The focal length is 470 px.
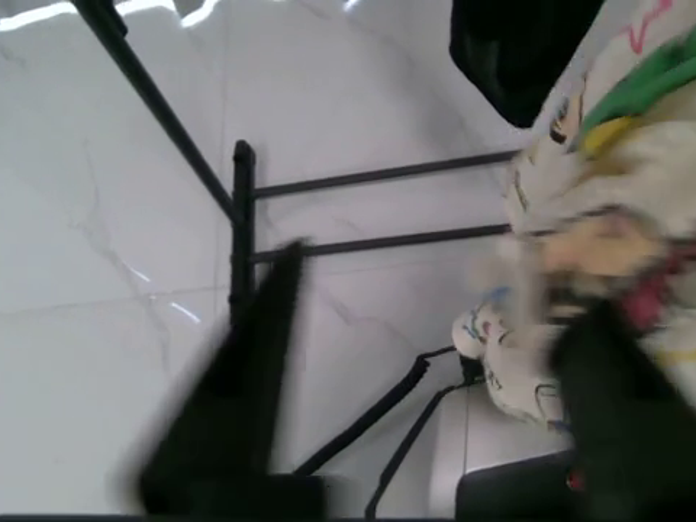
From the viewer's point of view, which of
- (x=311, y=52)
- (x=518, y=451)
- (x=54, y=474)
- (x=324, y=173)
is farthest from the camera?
(x=311, y=52)

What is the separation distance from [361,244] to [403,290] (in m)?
0.120

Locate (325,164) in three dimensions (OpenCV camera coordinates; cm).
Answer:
(-4.4, -19.7, 97.5)

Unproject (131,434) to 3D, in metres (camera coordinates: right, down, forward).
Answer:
(-0.353, 0.284, 0.790)

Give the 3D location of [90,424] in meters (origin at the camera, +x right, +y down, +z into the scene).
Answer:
(-0.424, 0.270, 0.803)

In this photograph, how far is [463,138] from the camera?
3.182 ft

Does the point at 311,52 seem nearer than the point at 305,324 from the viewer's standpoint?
No

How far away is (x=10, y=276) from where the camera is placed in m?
0.934

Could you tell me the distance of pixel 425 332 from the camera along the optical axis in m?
0.808

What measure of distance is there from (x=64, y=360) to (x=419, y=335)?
24.50 inches

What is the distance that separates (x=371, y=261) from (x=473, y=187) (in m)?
0.252

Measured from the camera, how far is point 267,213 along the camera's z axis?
0.937 meters

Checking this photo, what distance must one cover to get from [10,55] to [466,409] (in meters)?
1.325

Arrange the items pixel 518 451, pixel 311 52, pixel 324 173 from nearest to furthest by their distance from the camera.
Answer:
1. pixel 518 451
2. pixel 324 173
3. pixel 311 52

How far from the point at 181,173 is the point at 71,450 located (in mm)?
543

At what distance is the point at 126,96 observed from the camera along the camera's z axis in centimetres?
110.0

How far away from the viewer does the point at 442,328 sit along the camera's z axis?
2.652 feet

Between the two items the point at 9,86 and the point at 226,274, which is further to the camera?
the point at 9,86

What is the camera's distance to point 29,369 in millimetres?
852

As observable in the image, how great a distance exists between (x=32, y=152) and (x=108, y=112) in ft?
0.582

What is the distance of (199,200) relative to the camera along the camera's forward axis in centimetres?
96.6

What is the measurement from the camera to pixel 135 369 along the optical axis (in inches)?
32.86
